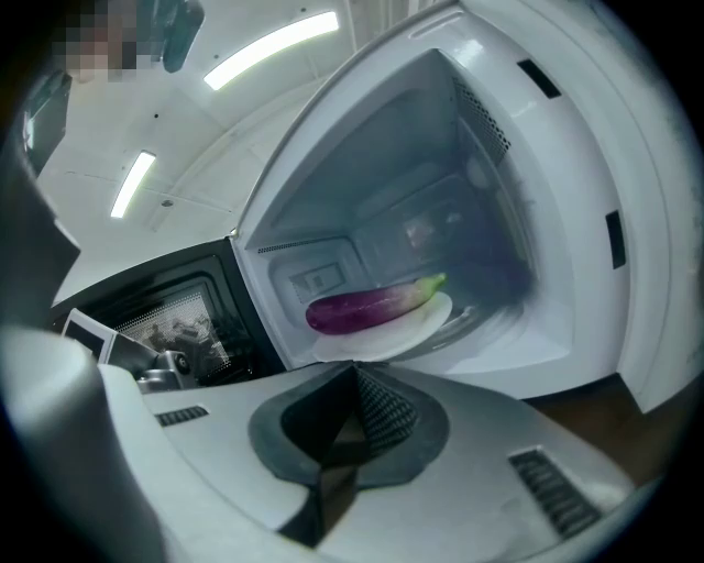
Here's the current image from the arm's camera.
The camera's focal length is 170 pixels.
From this vantage point, how far off is the purple eggplant at column 369, row 308? Write numbers in words.
Sixteen centimetres.
Check which of the spot at pixel column 330, row 305 and the spot at pixel column 321, row 144 is farther from the camera.
The spot at pixel column 330, row 305.
From the viewpoint of this shot, is the spot at pixel column 354, row 304 under 30 centimetres away? (yes/no)
Yes.
